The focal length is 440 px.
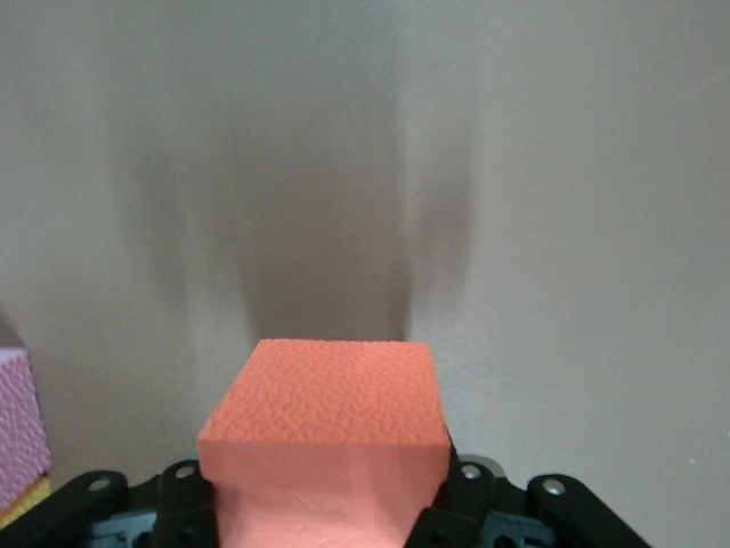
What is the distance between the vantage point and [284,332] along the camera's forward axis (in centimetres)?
19.6

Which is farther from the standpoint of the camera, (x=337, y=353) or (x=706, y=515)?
(x=706, y=515)

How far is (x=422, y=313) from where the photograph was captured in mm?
194

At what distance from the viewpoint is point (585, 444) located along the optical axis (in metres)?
0.212

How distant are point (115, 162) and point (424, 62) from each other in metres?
0.129

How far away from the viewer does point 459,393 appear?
0.205 metres

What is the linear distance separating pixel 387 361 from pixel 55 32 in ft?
0.566

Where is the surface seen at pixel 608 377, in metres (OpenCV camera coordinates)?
(0.111, 0.046, 0.203)

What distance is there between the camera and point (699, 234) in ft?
0.612

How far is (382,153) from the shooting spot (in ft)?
0.580

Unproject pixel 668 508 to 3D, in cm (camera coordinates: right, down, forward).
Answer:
(15.2, 11.6, 22.3)

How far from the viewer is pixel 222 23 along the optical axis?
0.164m

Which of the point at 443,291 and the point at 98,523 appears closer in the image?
the point at 98,523

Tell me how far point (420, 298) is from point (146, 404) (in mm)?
136

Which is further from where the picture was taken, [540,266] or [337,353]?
[540,266]

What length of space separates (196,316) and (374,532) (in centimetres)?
12.5

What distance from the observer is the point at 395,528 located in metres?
0.106
